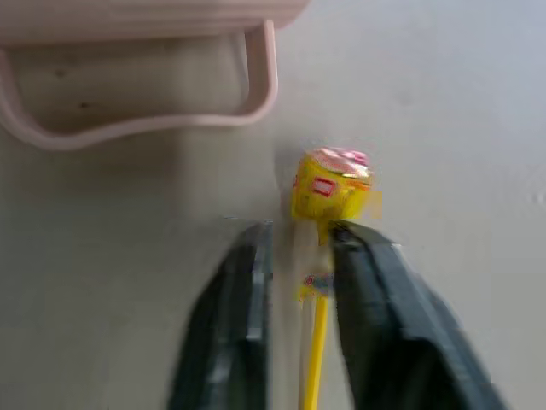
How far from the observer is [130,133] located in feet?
0.34

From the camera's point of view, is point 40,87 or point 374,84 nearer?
point 40,87

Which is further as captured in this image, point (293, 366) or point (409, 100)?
point (409, 100)

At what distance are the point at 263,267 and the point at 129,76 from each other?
78mm

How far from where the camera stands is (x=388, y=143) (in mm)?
141

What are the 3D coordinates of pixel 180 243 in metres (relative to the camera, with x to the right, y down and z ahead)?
(-0.027, 0.012, 0.104)

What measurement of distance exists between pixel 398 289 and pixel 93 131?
90mm

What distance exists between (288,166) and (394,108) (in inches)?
2.38

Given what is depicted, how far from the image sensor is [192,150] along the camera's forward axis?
113mm

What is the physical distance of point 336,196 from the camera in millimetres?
105

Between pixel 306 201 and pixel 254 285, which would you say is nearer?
pixel 254 285

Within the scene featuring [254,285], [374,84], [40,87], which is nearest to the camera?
[254,285]

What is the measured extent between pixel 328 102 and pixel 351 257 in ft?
0.26

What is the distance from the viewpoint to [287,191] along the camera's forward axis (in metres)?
0.12

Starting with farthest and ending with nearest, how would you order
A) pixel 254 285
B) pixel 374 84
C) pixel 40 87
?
pixel 374 84 → pixel 40 87 → pixel 254 285

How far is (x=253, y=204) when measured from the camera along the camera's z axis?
11.7cm

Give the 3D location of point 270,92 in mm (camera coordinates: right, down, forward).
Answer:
(1, -40, 120)

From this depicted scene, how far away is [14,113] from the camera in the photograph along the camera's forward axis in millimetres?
90

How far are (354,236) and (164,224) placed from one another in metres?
0.06

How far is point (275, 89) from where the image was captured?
4.76 inches

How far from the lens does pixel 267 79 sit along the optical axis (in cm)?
12.0

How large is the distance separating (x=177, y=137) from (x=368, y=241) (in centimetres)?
7.0

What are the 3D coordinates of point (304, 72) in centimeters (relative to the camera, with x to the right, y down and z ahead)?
(1.5, -5.3, 13.3)
